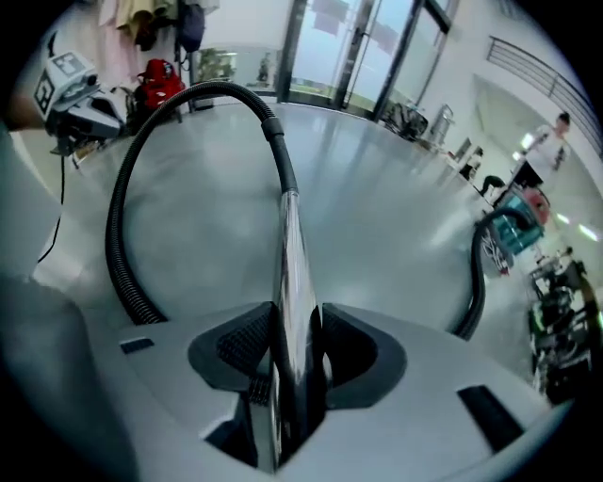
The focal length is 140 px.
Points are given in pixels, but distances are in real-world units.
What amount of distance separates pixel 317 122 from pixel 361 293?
3.719 ft

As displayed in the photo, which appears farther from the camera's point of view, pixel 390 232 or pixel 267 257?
pixel 390 232

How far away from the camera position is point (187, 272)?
178 millimetres

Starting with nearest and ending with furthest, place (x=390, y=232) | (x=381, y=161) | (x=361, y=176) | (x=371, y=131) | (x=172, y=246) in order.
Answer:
(x=172, y=246) < (x=390, y=232) < (x=361, y=176) < (x=381, y=161) < (x=371, y=131)

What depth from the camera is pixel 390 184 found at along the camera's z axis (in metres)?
0.470

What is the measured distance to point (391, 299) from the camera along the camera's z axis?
0.676 ft

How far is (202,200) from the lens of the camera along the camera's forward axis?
262 millimetres

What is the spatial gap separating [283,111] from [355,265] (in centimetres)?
138.2

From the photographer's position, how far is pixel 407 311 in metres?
0.197

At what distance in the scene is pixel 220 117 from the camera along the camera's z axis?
2.383 feet

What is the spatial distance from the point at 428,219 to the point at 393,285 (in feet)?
1.146

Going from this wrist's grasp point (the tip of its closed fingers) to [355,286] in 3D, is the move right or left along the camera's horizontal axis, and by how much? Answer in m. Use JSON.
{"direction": "right", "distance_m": 0.100}

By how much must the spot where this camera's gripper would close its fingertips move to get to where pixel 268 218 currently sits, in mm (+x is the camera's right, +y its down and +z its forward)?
(-46, -83, 157)

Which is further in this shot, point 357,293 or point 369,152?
point 369,152

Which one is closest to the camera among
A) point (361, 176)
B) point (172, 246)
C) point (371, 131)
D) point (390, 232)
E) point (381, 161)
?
point (172, 246)

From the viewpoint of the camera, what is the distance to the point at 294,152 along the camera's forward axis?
1.533 ft

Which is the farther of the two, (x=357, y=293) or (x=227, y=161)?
(x=227, y=161)

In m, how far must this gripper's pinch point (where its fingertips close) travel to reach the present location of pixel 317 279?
0.110

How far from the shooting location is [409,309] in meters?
0.199

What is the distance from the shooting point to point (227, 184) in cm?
30.6

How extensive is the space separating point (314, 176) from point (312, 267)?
10.80 inches

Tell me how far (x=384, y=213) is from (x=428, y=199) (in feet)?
1.285

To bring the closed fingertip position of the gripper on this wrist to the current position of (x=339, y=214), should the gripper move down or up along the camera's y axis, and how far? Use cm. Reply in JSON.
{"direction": "up", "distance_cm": 10.0}

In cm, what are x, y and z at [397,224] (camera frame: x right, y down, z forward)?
(26.1, -2.8, 32.9)

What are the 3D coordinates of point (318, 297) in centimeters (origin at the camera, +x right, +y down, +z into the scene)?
(3.0, 8.8, 19.3)

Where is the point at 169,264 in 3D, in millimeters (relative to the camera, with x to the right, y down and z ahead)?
(-201, 46, 177)

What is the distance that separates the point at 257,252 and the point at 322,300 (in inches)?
4.77
